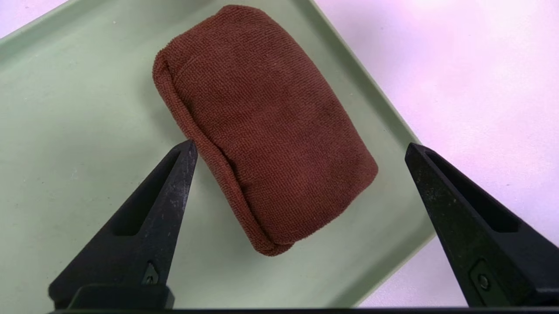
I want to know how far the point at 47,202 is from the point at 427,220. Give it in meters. 0.258
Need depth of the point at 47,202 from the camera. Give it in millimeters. 175
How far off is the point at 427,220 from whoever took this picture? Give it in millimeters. 206
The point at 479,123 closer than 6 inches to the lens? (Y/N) N
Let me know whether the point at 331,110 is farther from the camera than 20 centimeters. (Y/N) N
